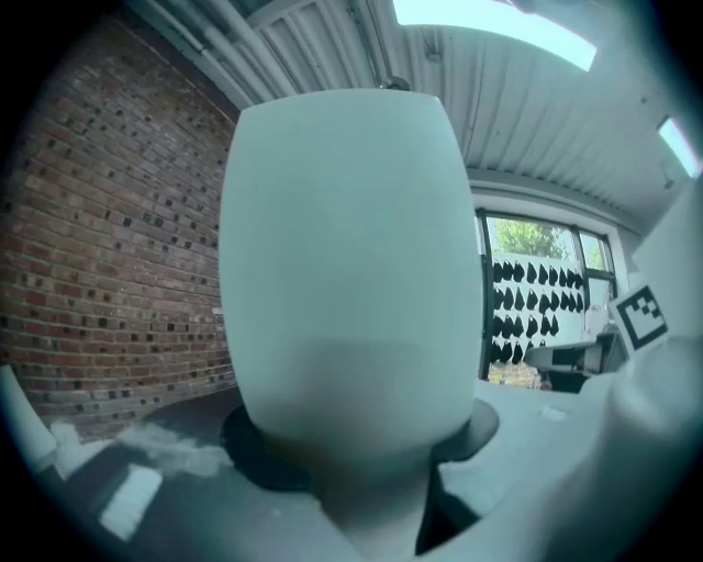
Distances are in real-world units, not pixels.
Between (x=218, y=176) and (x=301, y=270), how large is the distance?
50.21 inches

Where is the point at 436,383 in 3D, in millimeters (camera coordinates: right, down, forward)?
(32, 39, 55)

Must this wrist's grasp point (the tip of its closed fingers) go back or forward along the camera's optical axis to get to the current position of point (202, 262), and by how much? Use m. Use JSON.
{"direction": "forward", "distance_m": 0.649}

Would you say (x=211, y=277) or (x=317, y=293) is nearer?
(x=317, y=293)

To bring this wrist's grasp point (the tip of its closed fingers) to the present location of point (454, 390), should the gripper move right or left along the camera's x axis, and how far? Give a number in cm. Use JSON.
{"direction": "right", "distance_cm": 3.3}

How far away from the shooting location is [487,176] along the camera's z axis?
1186 mm

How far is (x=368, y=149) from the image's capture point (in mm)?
50

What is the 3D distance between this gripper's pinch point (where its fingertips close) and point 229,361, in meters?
1.278

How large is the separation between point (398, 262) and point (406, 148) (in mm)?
44

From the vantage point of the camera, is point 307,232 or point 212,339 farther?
point 212,339

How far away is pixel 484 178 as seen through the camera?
1.195 metres

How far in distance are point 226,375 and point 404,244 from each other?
4.533ft

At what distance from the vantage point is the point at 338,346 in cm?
5.4

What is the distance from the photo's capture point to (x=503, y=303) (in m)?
1.422

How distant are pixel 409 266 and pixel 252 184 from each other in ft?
0.209

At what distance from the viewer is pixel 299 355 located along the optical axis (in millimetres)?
54

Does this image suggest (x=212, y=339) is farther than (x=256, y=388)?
Yes

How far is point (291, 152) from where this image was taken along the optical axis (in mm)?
50

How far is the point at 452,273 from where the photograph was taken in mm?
52

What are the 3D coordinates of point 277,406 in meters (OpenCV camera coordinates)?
(-0.032, 0.052, 0.056)

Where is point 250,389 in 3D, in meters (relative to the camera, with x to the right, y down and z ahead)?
(-0.043, 0.045, 0.056)

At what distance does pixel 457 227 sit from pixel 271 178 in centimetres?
6.9

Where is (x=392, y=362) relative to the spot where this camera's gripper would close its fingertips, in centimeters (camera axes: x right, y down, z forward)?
(0.6, -2.5, -5.6)

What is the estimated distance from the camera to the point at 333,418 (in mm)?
56
